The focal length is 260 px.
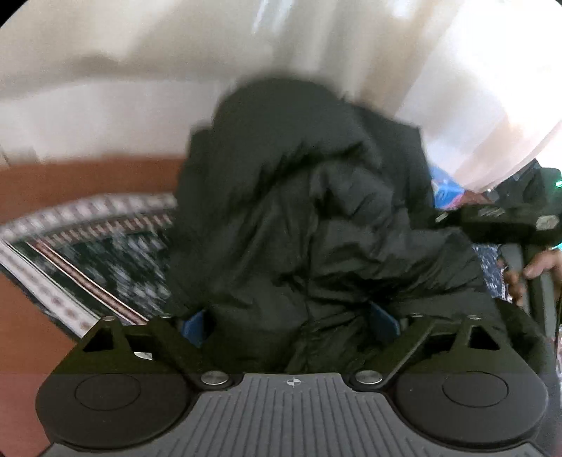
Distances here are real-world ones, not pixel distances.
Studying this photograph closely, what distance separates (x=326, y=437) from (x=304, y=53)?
0.349 metres

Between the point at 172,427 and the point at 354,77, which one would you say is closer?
the point at 172,427

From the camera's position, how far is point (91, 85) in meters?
0.205

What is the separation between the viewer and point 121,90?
231mm

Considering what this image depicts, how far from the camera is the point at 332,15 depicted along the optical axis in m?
0.224

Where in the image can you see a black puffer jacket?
[302,218]

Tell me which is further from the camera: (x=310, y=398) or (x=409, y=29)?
(x=409, y=29)

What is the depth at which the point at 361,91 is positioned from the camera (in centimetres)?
33.4

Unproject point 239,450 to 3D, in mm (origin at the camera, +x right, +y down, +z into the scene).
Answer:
(-9, 40, 37)

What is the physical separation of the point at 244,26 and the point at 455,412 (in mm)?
338

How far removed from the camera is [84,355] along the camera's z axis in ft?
0.188

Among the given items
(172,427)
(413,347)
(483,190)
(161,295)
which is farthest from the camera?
(483,190)

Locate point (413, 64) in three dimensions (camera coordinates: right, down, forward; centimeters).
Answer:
(19.3, -26.6, 30.1)

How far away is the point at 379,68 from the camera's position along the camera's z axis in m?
0.303

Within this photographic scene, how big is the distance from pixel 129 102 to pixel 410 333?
13.91 inches

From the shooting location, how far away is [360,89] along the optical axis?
330 mm

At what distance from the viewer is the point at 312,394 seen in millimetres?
54

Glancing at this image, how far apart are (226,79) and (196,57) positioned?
0.162 ft
